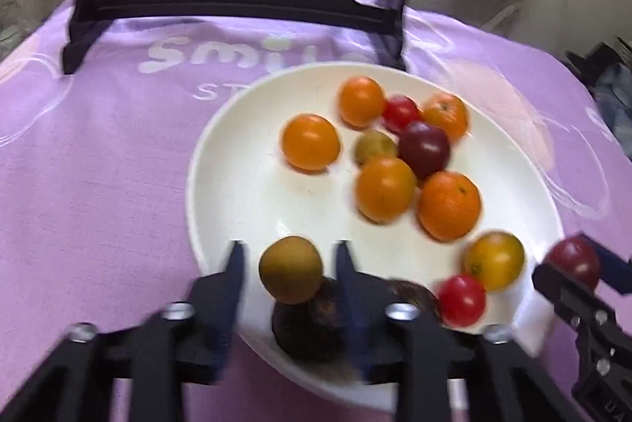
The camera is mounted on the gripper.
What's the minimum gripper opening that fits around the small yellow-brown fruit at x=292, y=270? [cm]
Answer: approx. 2.2 centimeters
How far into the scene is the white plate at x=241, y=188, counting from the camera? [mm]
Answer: approx. 195 millimeters
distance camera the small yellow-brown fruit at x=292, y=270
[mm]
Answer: approx. 103 millimeters
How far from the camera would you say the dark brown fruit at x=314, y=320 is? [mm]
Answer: approx. 123 millimeters
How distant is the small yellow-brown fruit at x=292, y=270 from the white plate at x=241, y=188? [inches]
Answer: approx. 3.9 inches
